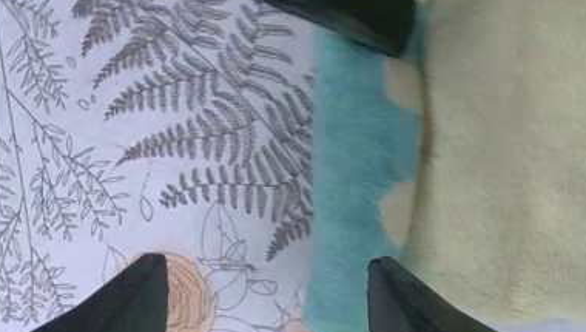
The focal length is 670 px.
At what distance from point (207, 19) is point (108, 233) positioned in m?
0.089

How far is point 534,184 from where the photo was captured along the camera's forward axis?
225mm

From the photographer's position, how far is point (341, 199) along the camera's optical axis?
0.217 meters

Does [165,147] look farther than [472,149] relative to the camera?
Yes

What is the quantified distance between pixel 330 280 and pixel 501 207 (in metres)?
0.062

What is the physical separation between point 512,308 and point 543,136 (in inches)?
2.32

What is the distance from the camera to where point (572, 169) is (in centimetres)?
22.3

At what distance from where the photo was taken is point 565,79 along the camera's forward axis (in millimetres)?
220

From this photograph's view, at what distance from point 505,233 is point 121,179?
0.140 m

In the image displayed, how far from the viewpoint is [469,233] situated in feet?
0.729

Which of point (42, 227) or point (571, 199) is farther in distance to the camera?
point (42, 227)

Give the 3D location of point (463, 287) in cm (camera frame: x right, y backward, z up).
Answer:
(5.7, -22.4, -4.1)

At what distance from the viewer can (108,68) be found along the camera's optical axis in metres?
0.251

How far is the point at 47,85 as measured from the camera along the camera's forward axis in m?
0.255

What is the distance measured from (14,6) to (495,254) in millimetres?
200

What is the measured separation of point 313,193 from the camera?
222 mm

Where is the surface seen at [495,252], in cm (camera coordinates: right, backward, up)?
(6.8, -22.6, -2.9)

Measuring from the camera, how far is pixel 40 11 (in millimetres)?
254

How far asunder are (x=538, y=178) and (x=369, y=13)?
10.0 cm

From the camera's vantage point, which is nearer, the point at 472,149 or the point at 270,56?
the point at 472,149

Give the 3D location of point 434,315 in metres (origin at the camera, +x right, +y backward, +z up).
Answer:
(0.022, -0.105, -0.024)
